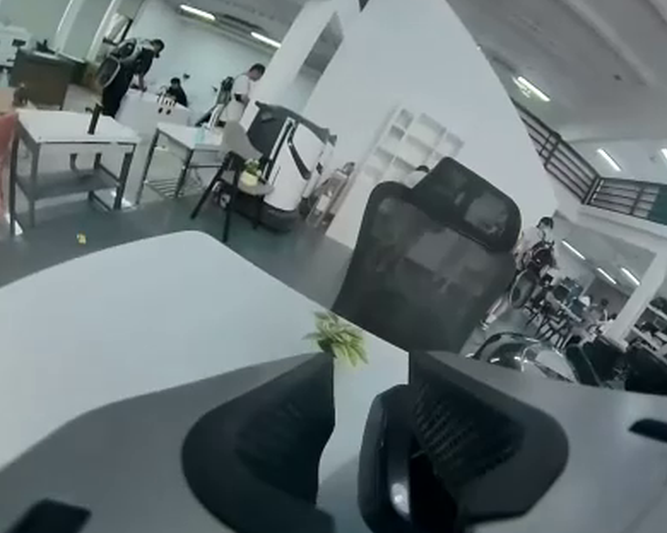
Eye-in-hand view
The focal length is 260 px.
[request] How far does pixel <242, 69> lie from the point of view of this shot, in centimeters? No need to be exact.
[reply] 450
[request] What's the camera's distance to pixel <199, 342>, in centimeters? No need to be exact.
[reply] 31
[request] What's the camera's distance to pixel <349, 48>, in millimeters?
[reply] 2688
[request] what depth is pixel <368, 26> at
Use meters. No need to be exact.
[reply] 2.53
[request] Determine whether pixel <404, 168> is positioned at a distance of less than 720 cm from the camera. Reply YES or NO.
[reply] YES
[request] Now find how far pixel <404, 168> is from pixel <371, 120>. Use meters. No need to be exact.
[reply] 0.76
